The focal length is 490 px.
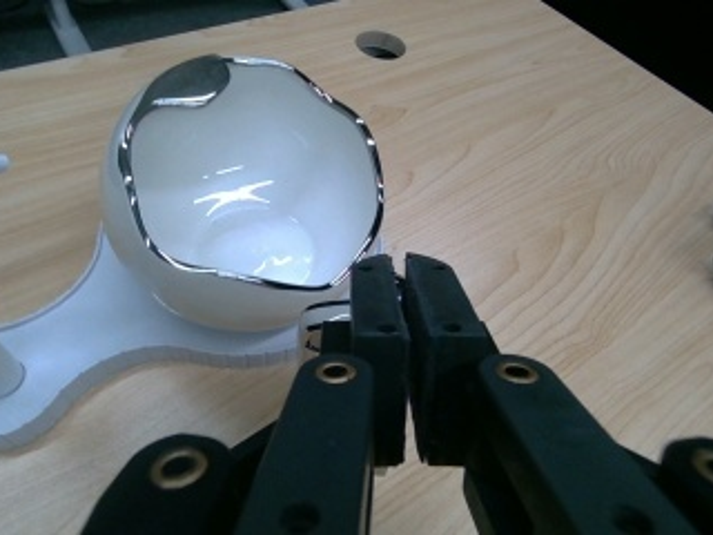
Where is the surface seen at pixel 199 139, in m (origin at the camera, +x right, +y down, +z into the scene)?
(-0.084, -0.069, 0.259)

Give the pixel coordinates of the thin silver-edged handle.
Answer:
[324,326]

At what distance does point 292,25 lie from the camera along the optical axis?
46.2 cm

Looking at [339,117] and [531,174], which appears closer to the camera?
[339,117]

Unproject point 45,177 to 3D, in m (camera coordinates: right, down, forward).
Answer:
(-0.203, -0.059, 0.312)

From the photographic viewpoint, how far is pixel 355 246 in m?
0.239

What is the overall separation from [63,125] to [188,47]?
13.3 centimetres

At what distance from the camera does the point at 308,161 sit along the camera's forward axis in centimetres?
28.0

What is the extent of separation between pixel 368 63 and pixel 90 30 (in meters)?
1.424

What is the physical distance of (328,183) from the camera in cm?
28.0

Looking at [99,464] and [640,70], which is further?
[640,70]

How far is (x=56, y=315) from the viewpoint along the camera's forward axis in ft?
0.802

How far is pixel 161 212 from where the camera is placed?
0.245 meters

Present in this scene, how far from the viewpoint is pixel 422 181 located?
1.192 ft

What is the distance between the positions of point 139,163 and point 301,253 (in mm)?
93

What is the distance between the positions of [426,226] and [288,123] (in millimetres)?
123

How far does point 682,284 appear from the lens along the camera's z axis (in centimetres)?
34.4

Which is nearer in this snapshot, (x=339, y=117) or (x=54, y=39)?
(x=339, y=117)
